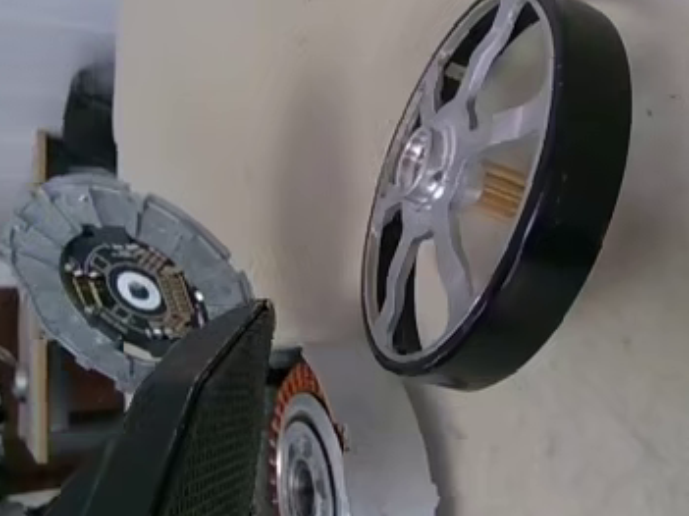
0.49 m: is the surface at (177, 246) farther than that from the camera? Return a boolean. false
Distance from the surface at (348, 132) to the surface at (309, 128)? 0.03 m
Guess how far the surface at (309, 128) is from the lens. 0.28 m
